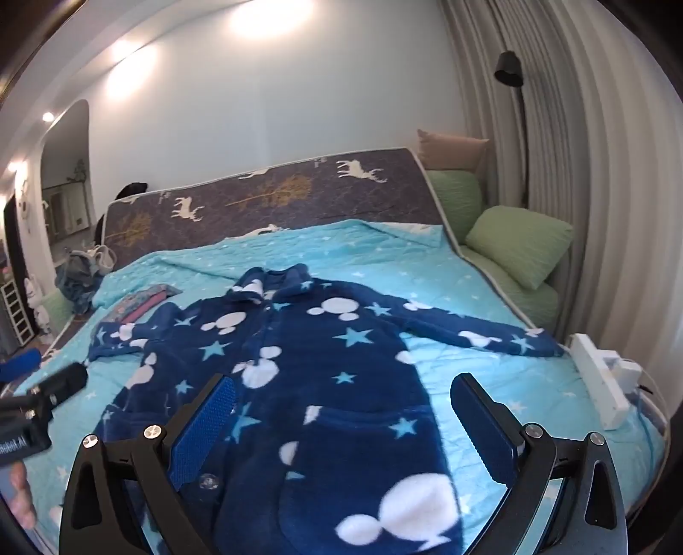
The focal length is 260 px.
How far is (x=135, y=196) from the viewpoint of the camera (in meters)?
1.111

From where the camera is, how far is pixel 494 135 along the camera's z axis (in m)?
1.013

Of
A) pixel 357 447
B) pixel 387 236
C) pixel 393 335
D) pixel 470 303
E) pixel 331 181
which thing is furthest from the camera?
pixel 331 181

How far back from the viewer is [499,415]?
7.2 centimetres

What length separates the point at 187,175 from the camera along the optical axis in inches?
48.60

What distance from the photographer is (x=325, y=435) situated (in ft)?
0.664

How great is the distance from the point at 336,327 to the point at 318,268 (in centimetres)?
52.6

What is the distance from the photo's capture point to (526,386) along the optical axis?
0.991 feet

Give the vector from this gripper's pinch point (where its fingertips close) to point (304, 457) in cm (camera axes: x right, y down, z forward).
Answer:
(-3.3, 8.9, 5.2)

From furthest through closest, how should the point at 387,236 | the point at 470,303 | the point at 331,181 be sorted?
1. the point at 331,181
2. the point at 387,236
3. the point at 470,303

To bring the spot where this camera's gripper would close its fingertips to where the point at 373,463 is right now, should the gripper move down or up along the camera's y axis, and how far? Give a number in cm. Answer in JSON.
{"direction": "down", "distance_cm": 8.9}

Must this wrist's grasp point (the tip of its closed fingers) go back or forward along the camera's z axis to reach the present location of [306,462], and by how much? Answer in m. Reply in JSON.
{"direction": "forward", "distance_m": 0.047}

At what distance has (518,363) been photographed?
354 mm

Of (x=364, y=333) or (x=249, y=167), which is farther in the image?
(x=249, y=167)

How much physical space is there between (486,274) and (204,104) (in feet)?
5.635

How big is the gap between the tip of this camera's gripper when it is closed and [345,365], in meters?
0.177

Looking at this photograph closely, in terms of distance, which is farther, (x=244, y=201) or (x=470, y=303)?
(x=244, y=201)

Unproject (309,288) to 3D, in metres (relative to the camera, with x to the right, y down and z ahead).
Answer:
(-0.063, -0.021, 0.482)

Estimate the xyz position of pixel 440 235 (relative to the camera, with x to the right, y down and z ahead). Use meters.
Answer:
(0.384, -0.257, 0.969)

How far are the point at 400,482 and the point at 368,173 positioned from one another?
126.1 cm

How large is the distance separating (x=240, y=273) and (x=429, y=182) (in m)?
0.937

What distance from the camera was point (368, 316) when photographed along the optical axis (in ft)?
1.374

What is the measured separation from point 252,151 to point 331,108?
20.08 inches

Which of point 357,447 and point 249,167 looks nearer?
point 357,447

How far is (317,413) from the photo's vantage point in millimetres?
227

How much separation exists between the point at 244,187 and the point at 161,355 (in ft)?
3.739

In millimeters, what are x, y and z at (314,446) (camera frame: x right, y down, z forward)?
(-24, 120, 191)
